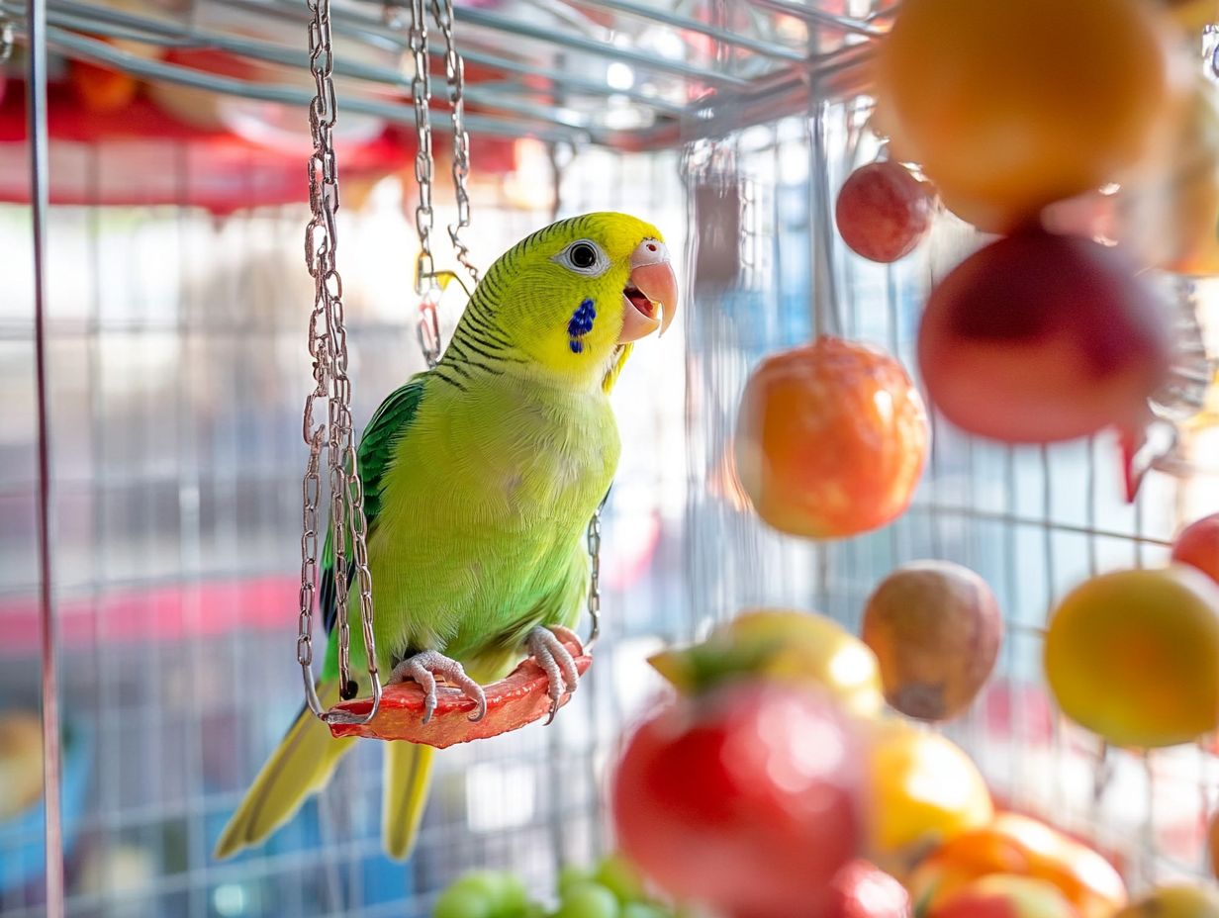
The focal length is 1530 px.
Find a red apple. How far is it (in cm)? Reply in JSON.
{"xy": [744, 800], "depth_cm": 27.5}
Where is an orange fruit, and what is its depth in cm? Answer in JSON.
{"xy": [830, 439], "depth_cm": 34.9}
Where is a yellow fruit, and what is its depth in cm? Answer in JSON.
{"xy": [782, 657], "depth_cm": 29.9}
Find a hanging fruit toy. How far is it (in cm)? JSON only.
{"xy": [1042, 341], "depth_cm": 29.9}
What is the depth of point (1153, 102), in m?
0.295
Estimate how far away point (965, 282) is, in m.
0.309
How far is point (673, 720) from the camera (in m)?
0.286
